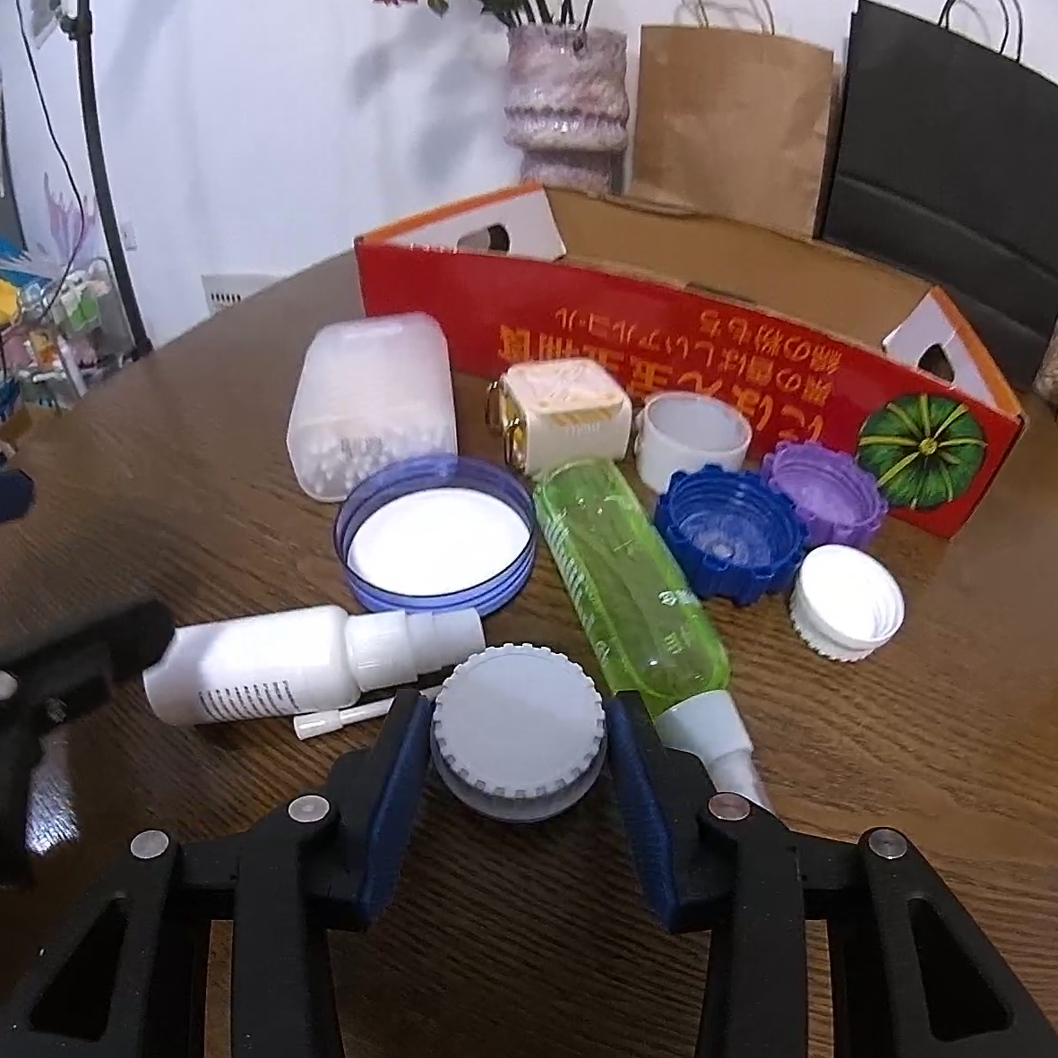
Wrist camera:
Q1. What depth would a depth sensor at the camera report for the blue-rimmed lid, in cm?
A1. 18.4 cm.

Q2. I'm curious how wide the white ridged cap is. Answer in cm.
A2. 3.6 cm.

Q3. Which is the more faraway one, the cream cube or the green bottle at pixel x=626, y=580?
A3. The cream cube.

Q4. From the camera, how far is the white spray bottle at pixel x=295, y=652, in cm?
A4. 13.0 cm.

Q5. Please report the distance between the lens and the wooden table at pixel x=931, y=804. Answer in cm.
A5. 12.0 cm.

